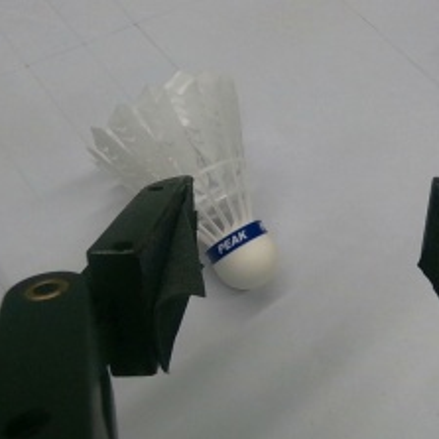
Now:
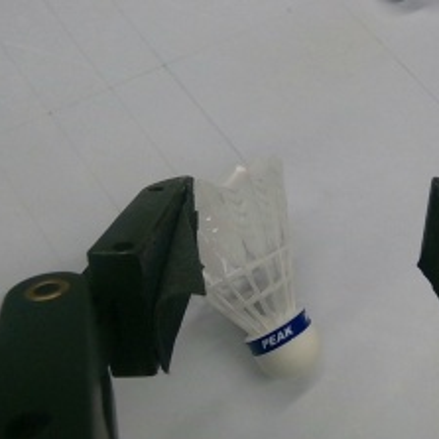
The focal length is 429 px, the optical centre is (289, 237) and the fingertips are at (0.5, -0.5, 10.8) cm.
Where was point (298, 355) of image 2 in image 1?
[254, 260]
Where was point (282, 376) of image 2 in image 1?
[242, 284]
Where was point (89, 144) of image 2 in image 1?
[63, 92]
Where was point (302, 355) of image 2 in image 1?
[258, 260]
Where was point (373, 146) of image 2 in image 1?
[335, 92]
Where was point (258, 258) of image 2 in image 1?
[211, 164]
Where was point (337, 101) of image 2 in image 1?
[300, 52]
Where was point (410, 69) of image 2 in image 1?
[372, 24]
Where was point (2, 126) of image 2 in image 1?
out of view
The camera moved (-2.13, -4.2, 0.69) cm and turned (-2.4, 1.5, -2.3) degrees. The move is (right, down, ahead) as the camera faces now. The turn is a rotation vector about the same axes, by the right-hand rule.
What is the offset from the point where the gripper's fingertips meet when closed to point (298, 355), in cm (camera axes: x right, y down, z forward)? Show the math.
Match in image 1: (254, 260)
Lens distortion: small
Without the rotation = (254, 260) rotated by (2.4, -1.5, 2.3) degrees = (242, 240)
Parallax in y = 240 − 355 = -115 px
Pixels from centre = 240 − 237 = 3 px
Depth = (focal length × move down − pixels from centre × move ahead) / parallax = (429 × (-4.2) − 3 × 0.69) / (-115) = (-1801.8 − 2.07) / (-115) = -1803.87 / (-115) = 15.7 cm
Right of the camera = (x − centre x) × depth / focal length = (298 − 289) × 15.7 / 429 = 0.3 cm
Down from the camera = (y − centre y) × depth / focal length = (355 − 237) × 15.7 / 429 = 4.3 cm
Offset = (right, down, depth) − fingertips = (0.3, 4.3, 15.7) − (0.5, -0.5, 10.8) = (-0.2, 4.8, 4.9) cm
Would closing now pinch that exact spot? no
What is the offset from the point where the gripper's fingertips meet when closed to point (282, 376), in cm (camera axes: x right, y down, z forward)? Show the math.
Match in image 1: (242, 284)
Lens distortion: small
Without the rotation = (242, 284) rotated by (2.4, -1.5, 2.3) degrees = (229, 264)
Parallax in y = 264 − 376 = -112 px
Pixels from centre = 264 − 237 = 27 px
Depth = (focal length × move down − pixels from centre × move ahead) / parallax = (429 × (-4.2) − 27 × 0.69) / (-112) = (-1801.8 − 18.63) / (-112) = -1820.43 / (-112) = 16.3 cm
Right of the camera = (x − centre x) × depth / focal length = (282 − 289) × 16.3 / 429 = -0.3 cm
Down from the camera = (y − centre y) × depth / focal length = (376 − 237) × 16.3 / 429 = 5.3 cm
Offset = (right, down, depth) − fingertips = (-0.3, 5.3, 16.3) − (0.5, -0.5, 10.8) = (-0.8, 5.8, 5.5) cm
Would closing now pinch that exact spot? no
